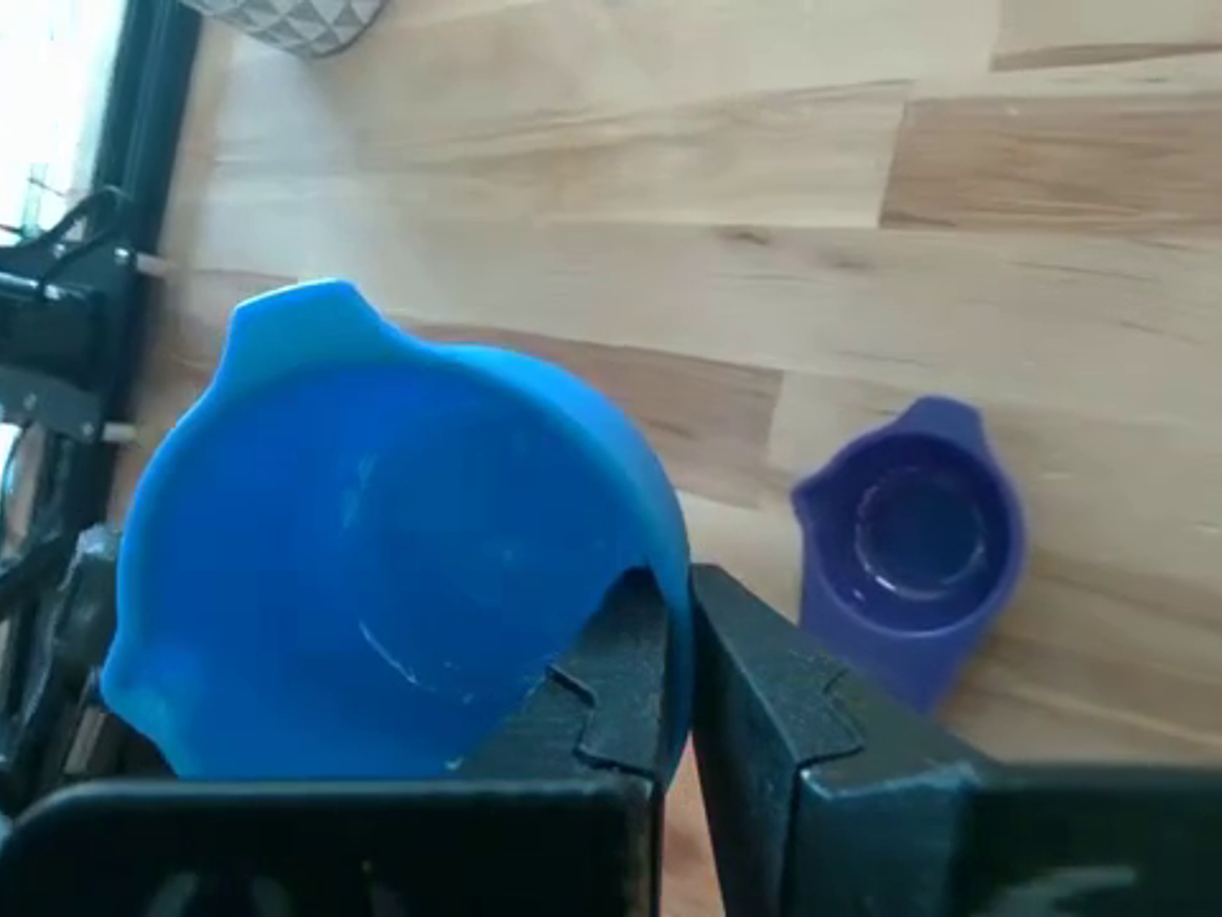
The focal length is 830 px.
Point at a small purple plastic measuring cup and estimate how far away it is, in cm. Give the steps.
Position in the image: (907, 505)
Edges: (822, 470), (1005, 604)
Span in the image = √((1005 - 822)² + (604 - 470)²) = 227 px
True span ≈ 5.5 cm
Distance = focal length × true span / span in the image = 830 × 5.5 / 227 = 20.1 cm
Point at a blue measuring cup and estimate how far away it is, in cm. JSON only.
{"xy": [406, 500], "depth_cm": 13.3}
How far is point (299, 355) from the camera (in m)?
0.099
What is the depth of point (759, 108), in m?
0.268
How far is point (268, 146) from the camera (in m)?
0.457
